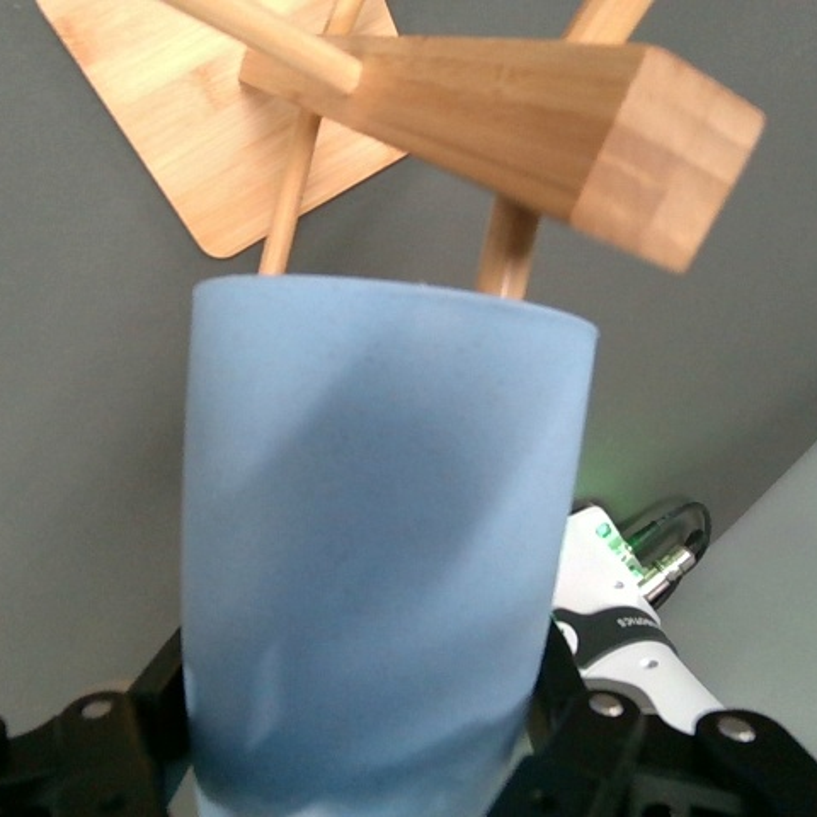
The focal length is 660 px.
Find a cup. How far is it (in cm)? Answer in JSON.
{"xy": [383, 429], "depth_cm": 8.5}
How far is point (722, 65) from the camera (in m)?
0.47
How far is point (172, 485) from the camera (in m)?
0.47
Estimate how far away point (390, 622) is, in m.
0.09
